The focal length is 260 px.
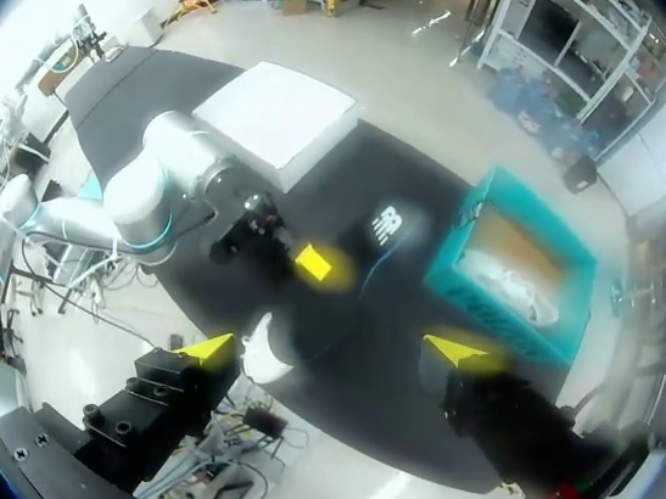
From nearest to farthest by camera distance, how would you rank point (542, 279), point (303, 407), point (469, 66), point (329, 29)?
point (303, 407) < point (542, 279) < point (469, 66) < point (329, 29)

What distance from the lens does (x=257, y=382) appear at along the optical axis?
17.77 inches

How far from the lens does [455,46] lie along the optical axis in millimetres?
1975

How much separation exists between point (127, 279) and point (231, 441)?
122.4cm

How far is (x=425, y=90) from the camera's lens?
1.745 meters

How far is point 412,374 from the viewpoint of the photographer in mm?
498

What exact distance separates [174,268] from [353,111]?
60.9cm

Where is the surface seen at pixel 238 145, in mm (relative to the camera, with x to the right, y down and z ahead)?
(-231, -253, 561)

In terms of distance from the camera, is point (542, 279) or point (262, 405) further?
point (262, 405)

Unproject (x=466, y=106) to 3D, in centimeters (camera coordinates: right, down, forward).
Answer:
(112.2, -119.4, 169.7)

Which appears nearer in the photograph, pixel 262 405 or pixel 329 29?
pixel 262 405

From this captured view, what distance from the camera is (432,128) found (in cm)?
163.0

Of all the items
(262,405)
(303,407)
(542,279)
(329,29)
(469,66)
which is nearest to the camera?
(303,407)

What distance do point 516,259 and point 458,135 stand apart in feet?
4.735

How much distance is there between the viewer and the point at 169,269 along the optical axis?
22.29 inches

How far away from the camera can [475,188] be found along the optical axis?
54.4 centimetres

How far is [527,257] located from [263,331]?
68.2 cm

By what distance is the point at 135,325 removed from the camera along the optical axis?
1.247 metres

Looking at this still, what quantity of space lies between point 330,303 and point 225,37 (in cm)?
351.4

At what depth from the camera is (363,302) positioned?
541mm

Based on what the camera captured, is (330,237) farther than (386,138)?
No

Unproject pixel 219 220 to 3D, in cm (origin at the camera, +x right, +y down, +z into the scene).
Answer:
(-13.7, -3.4, 29.0)

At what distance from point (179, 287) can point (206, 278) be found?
84 mm
